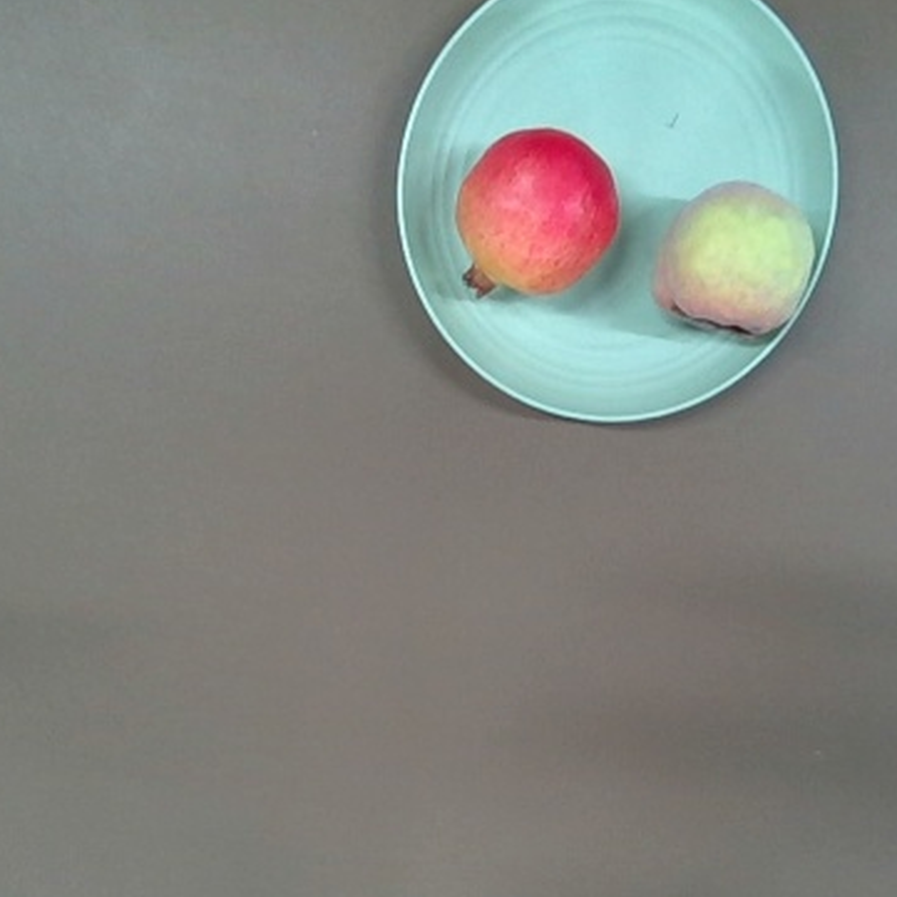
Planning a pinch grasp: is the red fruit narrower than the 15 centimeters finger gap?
Yes
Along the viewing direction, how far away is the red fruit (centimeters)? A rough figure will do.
45 centimeters
